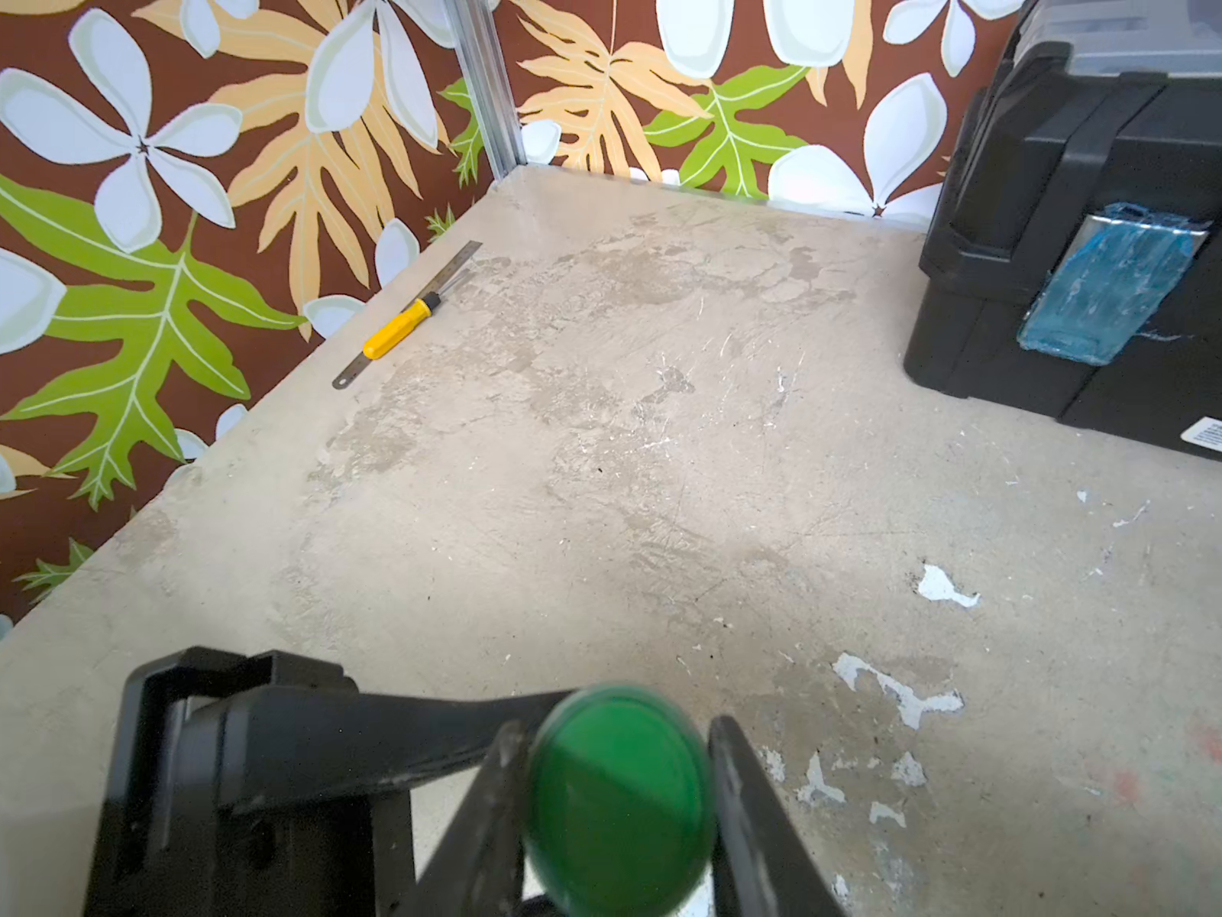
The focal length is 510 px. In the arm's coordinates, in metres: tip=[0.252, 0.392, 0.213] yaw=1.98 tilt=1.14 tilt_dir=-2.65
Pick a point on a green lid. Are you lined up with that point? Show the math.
Green lid: pixel (620, 819)
Spot straight below the gripper: (613, 751)
Gap right in the image ≈ 0.003 m
Gap up in the image ≈ -0.011 m
Image right, in the arm's axes = (cos(yaw), sin(yaw)) = (cos(1.98), sin(1.98)) = (-0.398, 0.917)
Image up, in the arm's axes = (-sin(yaw), cos(yaw)) = (-0.917, -0.398)
Move = gap right × image right + gap up × image up = 0.003 × (-0.398, 0.917) + (-0.011) × (-0.917, -0.398) = (0.009, 0.007) m
Goal = tip + move = (0.252, 0.392) + (0.009, 0.007) = (0.261, 0.399) m
Length of the move = √(0.009² + 0.007²) = 0.011 m
Lined up (within 0.02 m)? 0.011 < 0.02, so yes
